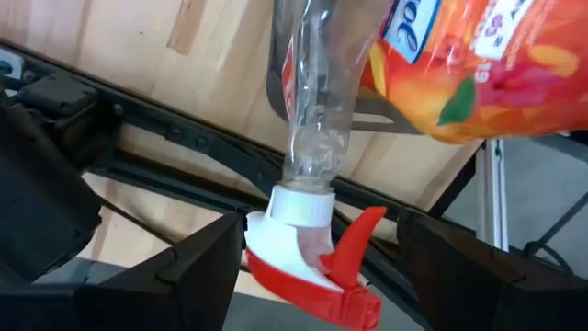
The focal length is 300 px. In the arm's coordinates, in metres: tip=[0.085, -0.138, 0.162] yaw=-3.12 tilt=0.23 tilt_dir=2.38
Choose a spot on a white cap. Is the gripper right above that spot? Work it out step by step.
White cap: pixel (299, 208)
Going straight down, the gripper lands at: (303, 165)
Gap right in the picture ≈ -0.004 m
Gap up in the picture ≈ -0.017 m
Picture right, in the arm's axes = (cos(yaw), sin(yaw)) = (cos(-3.12), sin(-3.12)) = (-1.000, -0.022)
Picture up, in the arm's axes = (-sin(yaw), cos(yaw)) = (0.022, -1.000)
Move = gap right × picture right + gap up × picture up = -0.004 × (-1.000, -0.022) + (-0.017) × (0.022, -1.000) = (0.004, 0.017) m
Target = tip + move = (0.085, -0.138) + (0.004, 0.017) = (0.089, -0.121) m
Length of the move = √(0.004² + 0.017²) = 0.017 m
Lined up (within 0.02 m)? 0.017 < 0.02, so yes
